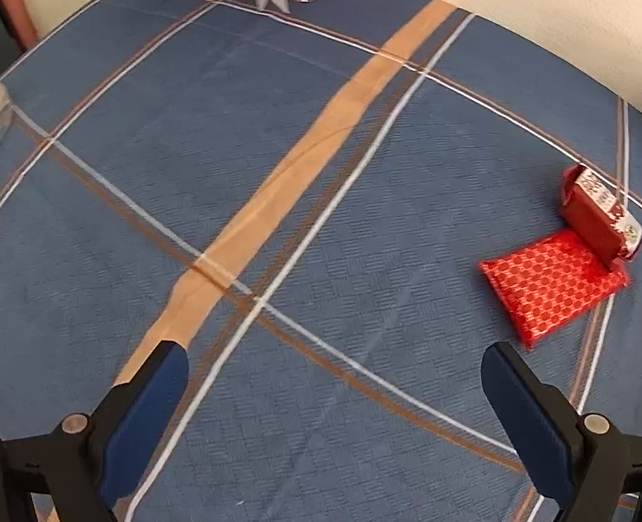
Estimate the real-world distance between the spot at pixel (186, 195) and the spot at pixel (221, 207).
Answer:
1.0 inches
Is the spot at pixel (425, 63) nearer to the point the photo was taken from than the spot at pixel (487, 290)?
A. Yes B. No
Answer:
B. No
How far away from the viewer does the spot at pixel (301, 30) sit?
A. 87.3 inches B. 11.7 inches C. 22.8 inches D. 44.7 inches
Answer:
B. 11.7 inches
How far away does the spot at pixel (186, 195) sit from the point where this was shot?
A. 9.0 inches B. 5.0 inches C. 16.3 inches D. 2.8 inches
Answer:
A. 9.0 inches
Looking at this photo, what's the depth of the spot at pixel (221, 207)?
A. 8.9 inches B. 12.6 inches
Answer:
A. 8.9 inches
